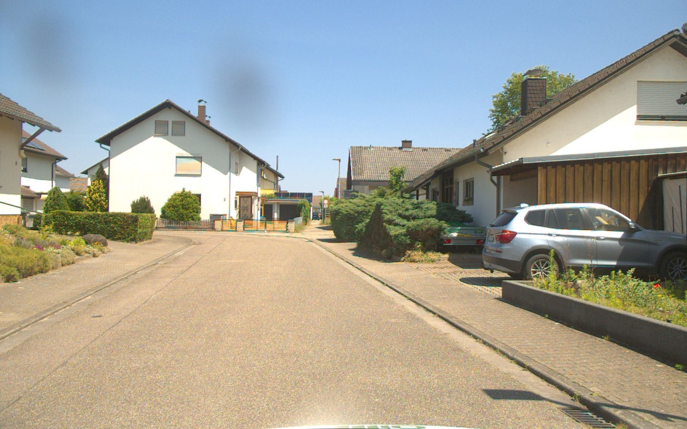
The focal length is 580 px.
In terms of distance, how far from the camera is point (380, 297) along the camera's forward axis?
1095 cm

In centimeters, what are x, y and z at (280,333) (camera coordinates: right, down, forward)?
(-88, 150, 744)

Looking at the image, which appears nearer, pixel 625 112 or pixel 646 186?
pixel 646 186

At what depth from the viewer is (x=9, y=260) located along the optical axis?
39.7 feet

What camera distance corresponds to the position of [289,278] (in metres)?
13.4

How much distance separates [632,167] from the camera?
50.0 ft

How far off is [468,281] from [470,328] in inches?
203

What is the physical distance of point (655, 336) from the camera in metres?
6.52

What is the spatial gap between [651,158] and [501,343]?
34.4 feet

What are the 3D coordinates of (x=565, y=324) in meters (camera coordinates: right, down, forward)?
(3.04, 1.51, 8.11)

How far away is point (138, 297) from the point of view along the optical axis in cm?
1060

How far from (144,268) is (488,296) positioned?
971cm

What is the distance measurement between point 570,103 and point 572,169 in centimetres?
369

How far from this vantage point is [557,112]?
60.0 feet

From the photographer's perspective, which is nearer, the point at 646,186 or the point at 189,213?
the point at 646,186

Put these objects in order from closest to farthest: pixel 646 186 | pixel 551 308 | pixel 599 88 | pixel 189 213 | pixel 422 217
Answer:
pixel 551 308 → pixel 646 186 → pixel 599 88 → pixel 422 217 → pixel 189 213

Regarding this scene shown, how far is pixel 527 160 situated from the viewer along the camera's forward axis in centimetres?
1512

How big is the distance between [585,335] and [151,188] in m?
41.9

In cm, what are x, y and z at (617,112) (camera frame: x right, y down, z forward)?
(860, -302, 1856)

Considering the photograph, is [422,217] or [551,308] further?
[422,217]

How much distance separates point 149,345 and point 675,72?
1838cm

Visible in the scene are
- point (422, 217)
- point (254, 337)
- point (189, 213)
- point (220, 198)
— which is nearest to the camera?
point (254, 337)

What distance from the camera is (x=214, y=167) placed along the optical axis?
148 ft
